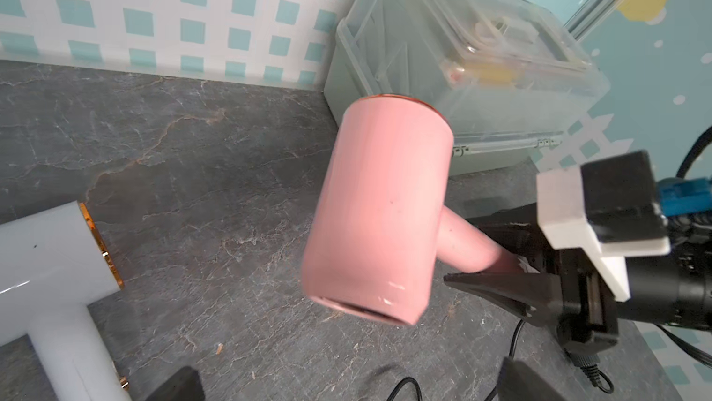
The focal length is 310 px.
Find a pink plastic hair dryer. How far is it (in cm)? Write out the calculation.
Position in the image: (383, 227)
Edge pixels: (338, 133), (426, 306)
Span in pixels = √((426 - 338)² + (306 - 133)²) = 194 px
Real span ≈ 10.4 cm
Distance = focal length × real span / span in pixels = 310 × 10.4 / 194 = 16.6 cm
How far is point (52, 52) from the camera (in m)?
0.38
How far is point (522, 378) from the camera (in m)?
0.08
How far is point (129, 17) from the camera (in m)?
0.38
